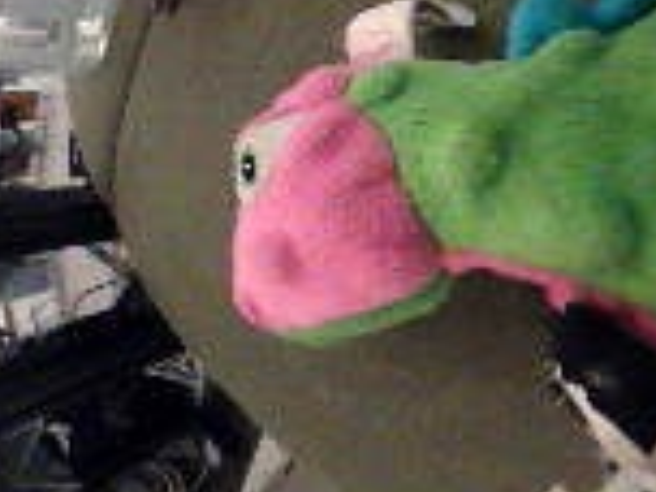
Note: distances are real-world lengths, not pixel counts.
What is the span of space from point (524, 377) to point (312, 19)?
18.3cm

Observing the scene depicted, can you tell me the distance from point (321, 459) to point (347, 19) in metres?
0.244

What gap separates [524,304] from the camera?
0.099m

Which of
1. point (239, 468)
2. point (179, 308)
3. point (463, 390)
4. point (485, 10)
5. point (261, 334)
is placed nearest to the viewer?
point (485, 10)

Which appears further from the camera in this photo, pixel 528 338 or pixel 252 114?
pixel 252 114

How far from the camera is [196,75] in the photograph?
0.204m

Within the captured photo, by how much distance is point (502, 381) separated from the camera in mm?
109

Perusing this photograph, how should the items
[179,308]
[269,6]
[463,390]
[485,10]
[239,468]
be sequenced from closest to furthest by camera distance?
[485,10] → [463,390] → [269,6] → [179,308] → [239,468]

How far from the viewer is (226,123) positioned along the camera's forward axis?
18.5 cm

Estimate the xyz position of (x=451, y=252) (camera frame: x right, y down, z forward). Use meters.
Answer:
(0.022, 0.001, 0.058)

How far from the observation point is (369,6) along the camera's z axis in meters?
0.121

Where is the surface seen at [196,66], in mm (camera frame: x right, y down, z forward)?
(-94, -113, 203)

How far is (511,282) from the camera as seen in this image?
10.1cm

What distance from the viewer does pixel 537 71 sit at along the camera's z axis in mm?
38

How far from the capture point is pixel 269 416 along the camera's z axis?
0.217 m

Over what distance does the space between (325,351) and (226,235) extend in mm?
89

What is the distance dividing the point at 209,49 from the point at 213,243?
12.0 centimetres

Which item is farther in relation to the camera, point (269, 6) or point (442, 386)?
point (269, 6)

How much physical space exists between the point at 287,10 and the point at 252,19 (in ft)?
0.090

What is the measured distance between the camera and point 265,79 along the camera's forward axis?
162 millimetres

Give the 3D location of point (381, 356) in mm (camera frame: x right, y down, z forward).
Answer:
(22, 50, 143)

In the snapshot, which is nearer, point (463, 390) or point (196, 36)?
point (463, 390)
